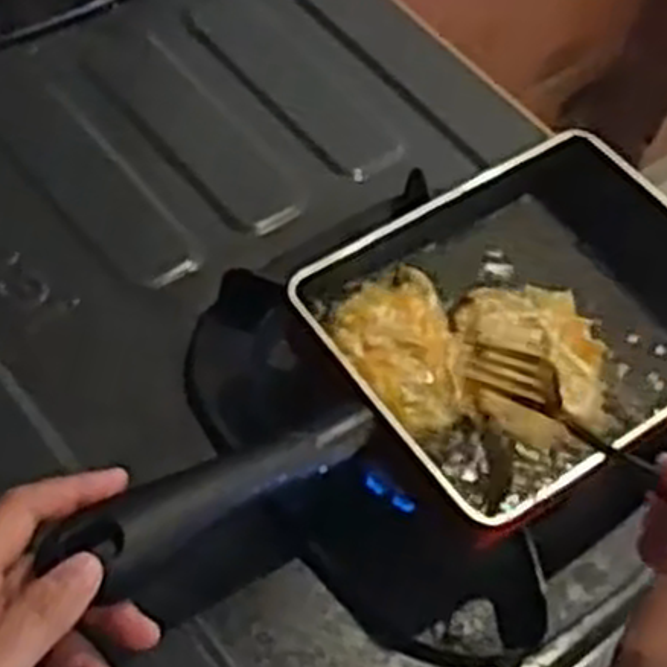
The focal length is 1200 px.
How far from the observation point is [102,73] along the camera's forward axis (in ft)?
2.183

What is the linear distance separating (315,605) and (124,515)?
0.116 meters

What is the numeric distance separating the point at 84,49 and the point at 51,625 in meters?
0.390

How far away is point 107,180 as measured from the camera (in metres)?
0.612

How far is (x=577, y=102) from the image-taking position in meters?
1.866

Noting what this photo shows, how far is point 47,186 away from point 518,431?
266 millimetres

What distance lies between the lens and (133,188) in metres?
0.611

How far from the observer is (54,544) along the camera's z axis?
0.404 meters

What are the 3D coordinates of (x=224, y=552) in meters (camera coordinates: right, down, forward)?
(-0.046, 0.092, 0.499)

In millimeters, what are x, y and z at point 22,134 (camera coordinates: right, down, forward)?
(-167, -106, 625)

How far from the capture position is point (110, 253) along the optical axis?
0.584 meters

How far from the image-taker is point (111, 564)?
0.416 meters

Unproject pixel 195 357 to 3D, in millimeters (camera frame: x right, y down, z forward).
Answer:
(-65, 11, 557)

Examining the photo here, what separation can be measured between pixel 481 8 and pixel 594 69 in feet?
1.269

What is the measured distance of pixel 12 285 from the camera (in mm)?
564

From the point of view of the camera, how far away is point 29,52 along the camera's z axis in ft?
2.172
